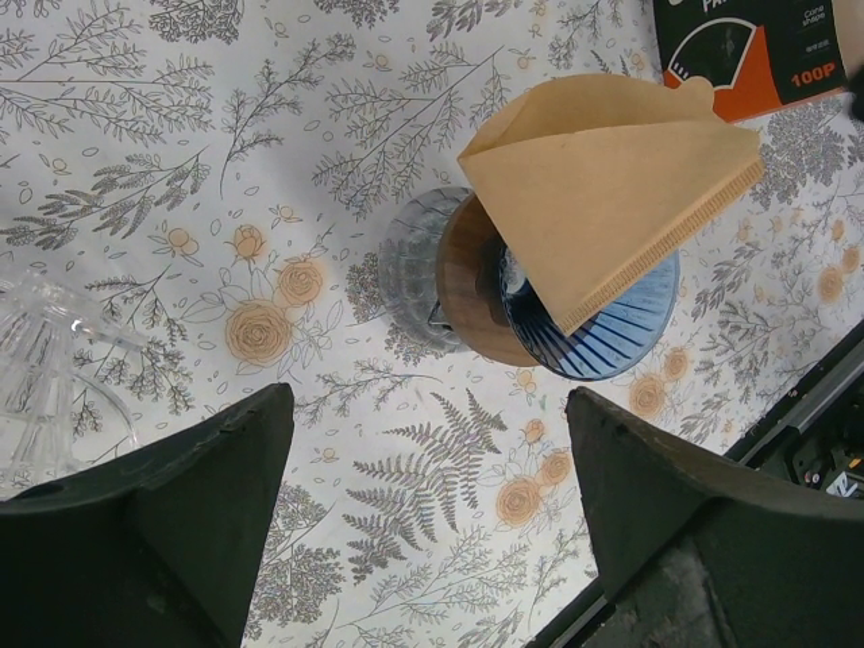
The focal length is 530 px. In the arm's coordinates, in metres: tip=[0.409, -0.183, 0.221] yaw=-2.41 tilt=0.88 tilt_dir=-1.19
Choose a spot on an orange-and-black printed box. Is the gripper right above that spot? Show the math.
Orange-and-black printed box: at (766, 53)
Going straight down, the gripper lands at: (305, 340)
Gap right in the picture ≈ 0.292 m
Gap up in the picture ≈ 0.198 m
Picture right, in the arm's axes = (cos(yaw), sin(yaw)) = (cos(-2.41), sin(-2.41)) = (-0.744, -0.668)
Picture up, in the arm's axes = (-sin(yaw), cos(yaw)) = (0.668, -0.744)
Move = gap right * picture right + gap up * picture up = 0.292 * (-0.744, -0.668) + 0.198 * (0.668, -0.744) = (-0.085, -0.342) m
Target = tip + move = (0.409, -0.183) + (-0.085, -0.342) = (0.324, -0.525) m
Distance to move = sqrt((-0.085)^2 + (-0.342)^2) = 0.352 m
Lined up (within 0.02 m)? 0.352 >= 0.02, so no
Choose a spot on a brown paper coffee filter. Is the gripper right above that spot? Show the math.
Brown paper coffee filter: at (596, 172)
Going straight down, the gripper lands at: (305, 340)
Gap right in the picture ≈ 0.059 m
Gap up in the picture ≈ 0.070 m
Picture right, in the arm's axes = (cos(yaw), sin(yaw)) = (cos(-2.41), sin(-2.41)) = (-0.744, -0.668)
Picture up, in the arm's axes = (-sin(yaw), cos(yaw)) = (0.668, -0.744)
Move = gap right * picture right + gap up * picture up = 0.059 * (-0.744, -0.668) + 0.070 * (0.668, -0.744) = (0.003, -0.091) m
Target = tip + move = (0.409, -0.183) + (0.003, -0.091) = (0.412, -0.274) m
Distance to move = sqrt(0.003^2 + (-0.091)^2) = 0.091 m
Lined up (within 0.02 m)? 0.091 >= 0.02, so no
